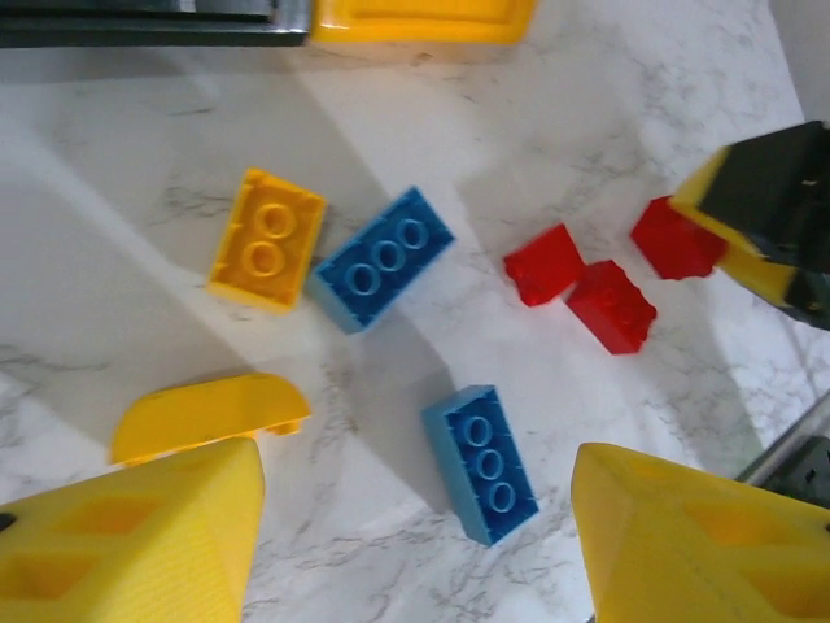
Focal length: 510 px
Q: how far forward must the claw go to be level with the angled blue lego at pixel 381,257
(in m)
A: 0.131 m
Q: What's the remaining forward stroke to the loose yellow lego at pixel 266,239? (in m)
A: 0.111 m
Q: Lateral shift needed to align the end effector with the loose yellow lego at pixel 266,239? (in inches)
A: 2.3 in to the left
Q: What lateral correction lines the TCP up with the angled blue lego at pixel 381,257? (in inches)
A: 0.7 in to the left
